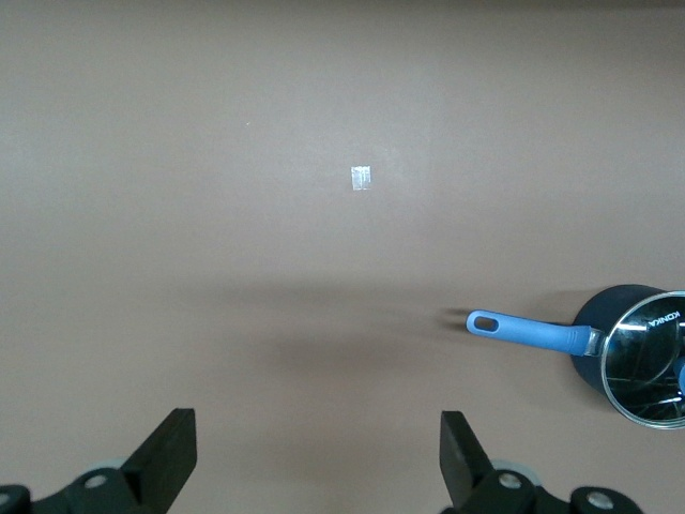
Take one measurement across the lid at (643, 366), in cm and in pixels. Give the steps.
True span ≈ 15.2 cm
Edges: (643, 301), (643, 423)
Span in pixels = 423 - 301 = 122 px
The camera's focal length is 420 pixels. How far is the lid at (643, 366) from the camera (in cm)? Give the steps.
Depth = focal length * true span / span in pixels = 420 * 15.2 / 122 = 52.3 cm
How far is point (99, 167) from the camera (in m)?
0.54
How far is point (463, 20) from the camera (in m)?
0.52
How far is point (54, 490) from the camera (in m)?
0.60
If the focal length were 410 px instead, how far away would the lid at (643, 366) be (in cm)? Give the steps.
Depth = focal length * true span / span in pixels = 410 * 15.2 / 122 = 51.1 cm
